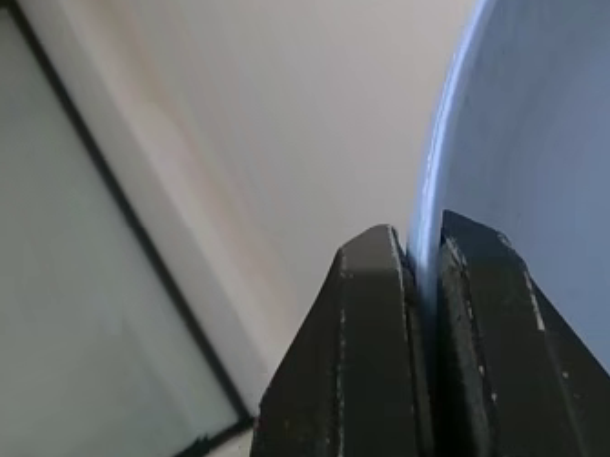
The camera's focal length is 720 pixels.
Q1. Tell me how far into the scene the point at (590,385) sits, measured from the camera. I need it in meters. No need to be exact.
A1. ~0.07 meters

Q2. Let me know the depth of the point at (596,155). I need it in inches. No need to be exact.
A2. ~5 inches

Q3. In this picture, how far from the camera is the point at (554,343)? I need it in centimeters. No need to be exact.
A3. ~7 centimeters

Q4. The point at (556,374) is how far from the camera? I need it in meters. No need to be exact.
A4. ~0.07 meters

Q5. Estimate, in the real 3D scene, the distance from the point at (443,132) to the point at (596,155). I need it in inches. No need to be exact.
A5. ~2 inches

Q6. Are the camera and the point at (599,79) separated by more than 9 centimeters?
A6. yes

